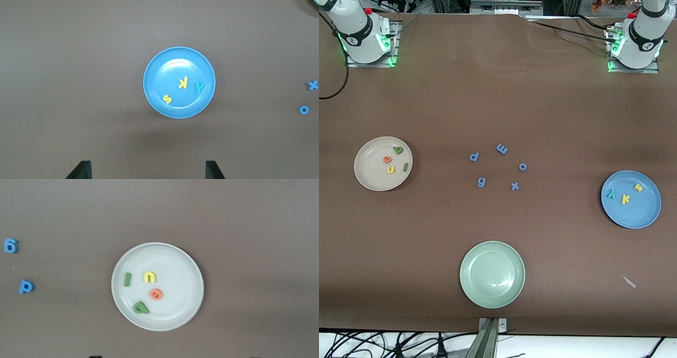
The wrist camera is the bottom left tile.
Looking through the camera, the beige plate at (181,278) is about 55.5 cm away.
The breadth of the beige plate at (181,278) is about 20.0 cm.
